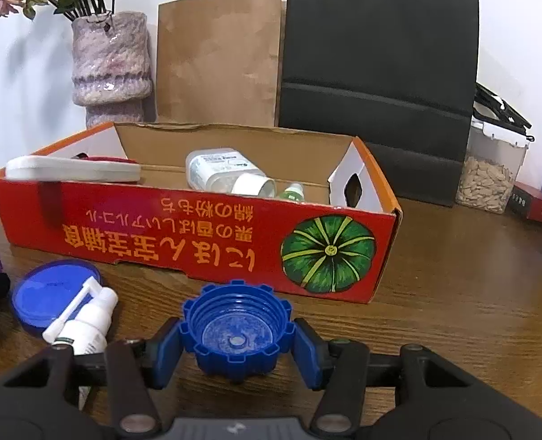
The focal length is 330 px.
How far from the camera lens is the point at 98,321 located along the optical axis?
0.151 m

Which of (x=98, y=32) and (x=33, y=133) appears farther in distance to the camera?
(x=33, y=133)

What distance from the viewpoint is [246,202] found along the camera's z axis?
19.3cm

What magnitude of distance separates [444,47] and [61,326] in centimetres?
46.3

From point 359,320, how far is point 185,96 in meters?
0.407

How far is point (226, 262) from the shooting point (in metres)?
0.216

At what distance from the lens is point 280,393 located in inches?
5.94

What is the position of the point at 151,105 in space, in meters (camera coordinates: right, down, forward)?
(-0.204, -0.205, 0.535)

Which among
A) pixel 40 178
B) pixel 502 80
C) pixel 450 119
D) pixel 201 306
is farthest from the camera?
pixel 502 80

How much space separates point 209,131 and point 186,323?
0.321 meters

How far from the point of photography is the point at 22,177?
0.533 ft

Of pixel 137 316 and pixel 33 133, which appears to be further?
pixel 33 133

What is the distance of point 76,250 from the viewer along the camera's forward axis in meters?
0.231

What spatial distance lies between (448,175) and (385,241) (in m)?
0.270

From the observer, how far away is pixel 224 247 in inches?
8.28

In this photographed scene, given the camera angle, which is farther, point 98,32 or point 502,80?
point 502,80

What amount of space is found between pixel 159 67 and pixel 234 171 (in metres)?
0.291

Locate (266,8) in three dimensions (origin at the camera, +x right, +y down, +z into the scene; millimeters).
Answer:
(1, -297, 399)

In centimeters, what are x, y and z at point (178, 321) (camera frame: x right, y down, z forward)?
(-3.7, 4.0, 12.5)

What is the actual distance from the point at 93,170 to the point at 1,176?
0.302 ft

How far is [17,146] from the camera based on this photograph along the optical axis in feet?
2.073

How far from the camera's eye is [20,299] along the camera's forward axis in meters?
0.166

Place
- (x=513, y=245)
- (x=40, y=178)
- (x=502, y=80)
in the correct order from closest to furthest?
1. (x=40, y=178)
2. (x=513, y=245)
3. (x=502, y=80)
